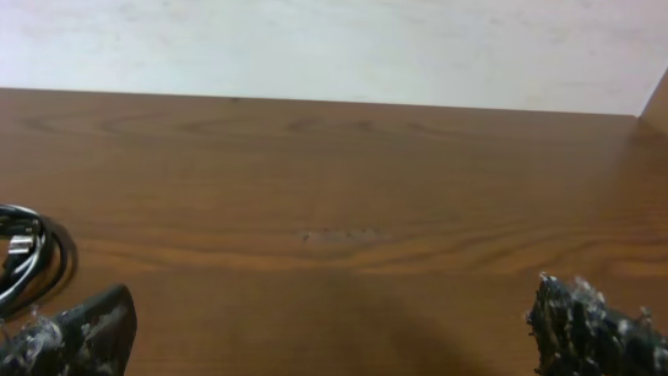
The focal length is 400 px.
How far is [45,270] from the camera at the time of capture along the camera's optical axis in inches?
11.62

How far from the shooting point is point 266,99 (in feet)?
1.912

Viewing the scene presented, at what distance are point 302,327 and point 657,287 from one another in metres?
0.292

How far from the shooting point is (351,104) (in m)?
0.591

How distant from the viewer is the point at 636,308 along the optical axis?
309 mm

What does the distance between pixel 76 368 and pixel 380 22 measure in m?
0.543

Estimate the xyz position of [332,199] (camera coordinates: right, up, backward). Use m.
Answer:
(-0.001, -0.011, -0.396)

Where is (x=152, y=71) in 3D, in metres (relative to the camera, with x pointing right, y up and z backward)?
(-0.261, 0.168, -0.562)

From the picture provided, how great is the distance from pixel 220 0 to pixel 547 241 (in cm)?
47.6

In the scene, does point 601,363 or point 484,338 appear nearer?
point 601,363

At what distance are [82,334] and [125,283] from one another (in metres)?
0.246

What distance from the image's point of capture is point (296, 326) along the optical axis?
27.4 cm

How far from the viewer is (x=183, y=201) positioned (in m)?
0.376

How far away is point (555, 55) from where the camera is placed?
57.5cm

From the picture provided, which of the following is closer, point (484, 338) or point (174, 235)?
point (484, 338)

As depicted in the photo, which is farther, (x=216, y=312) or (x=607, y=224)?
(x=607, y=224)

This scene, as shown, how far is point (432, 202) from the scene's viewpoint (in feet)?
1.320
